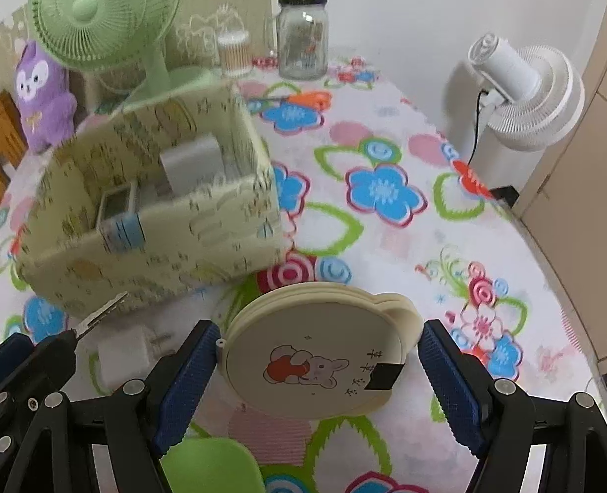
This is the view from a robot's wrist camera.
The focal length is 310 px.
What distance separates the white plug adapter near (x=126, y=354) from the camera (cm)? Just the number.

18.5

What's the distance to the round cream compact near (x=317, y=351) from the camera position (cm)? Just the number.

10.7

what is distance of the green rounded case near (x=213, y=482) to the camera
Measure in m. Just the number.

0.150

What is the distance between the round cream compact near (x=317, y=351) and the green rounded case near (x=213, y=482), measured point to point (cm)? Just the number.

14.2

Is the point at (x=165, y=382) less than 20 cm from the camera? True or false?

true

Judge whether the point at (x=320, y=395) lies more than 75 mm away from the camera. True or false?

true

